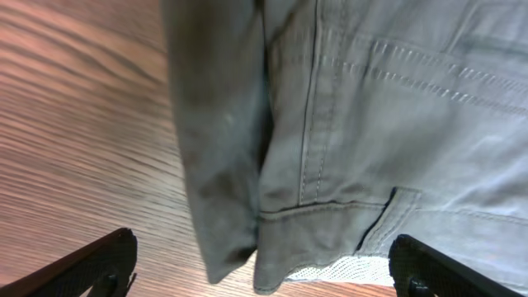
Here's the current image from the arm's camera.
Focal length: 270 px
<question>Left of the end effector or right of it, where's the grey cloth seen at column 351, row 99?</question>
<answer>Right</answer>
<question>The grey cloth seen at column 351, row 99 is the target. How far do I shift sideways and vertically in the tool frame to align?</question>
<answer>Right by 4.1 cm, up by 3.8 cm</answer>
